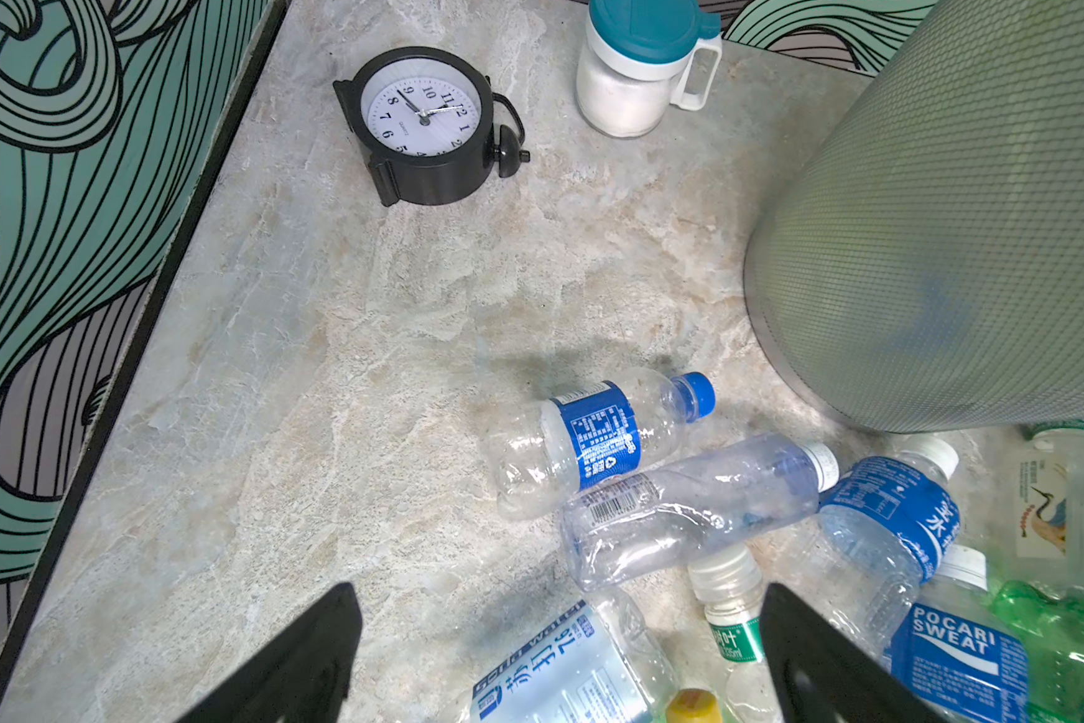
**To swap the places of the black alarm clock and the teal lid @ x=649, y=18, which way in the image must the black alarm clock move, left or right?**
right

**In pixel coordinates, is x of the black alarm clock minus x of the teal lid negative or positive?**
negative

